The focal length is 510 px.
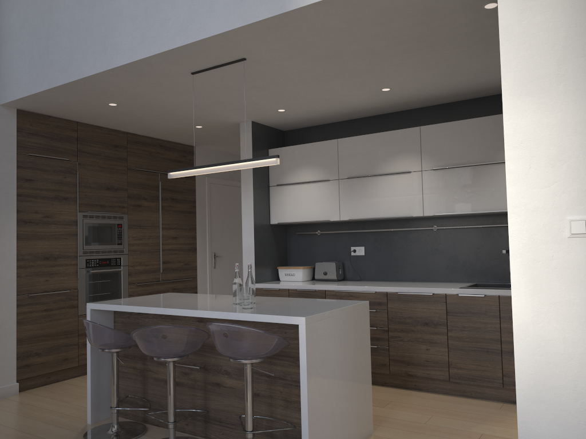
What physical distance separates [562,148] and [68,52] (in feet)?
11.4

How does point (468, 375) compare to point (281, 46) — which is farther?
point (468, 375)

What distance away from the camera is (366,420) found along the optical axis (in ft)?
10.5

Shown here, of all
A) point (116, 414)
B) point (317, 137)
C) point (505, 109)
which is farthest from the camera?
point (317, 137)

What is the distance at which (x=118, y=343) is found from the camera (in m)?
3.25

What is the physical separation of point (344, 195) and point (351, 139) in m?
0.53

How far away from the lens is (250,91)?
13.7ft

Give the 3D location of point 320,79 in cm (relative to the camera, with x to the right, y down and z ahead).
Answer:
(21, -108, 392)

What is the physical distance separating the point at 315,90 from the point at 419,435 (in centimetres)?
270

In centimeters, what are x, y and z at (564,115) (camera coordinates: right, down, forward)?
(108, -42, 202)

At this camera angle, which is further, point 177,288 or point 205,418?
point 177,288

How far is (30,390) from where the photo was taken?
4.50 metres

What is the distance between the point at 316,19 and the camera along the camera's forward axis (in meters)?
2.87

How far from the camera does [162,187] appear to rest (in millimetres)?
5899

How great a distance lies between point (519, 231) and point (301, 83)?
7.77 feet

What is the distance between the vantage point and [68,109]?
15.0 feet

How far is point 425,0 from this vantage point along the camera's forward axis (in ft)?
8.77

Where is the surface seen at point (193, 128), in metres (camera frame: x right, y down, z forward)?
(-1.07, -0.97, 5.44)

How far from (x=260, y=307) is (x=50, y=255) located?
2585mm

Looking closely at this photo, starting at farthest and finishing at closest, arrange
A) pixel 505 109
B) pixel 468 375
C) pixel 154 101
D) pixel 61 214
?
pixel 61 214, pixel 154 101, pixel 468 375, pixel 505 109

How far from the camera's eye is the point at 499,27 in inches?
85.1

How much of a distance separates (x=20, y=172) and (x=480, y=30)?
12.8 feet

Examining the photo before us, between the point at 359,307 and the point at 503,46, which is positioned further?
the point at 359,307
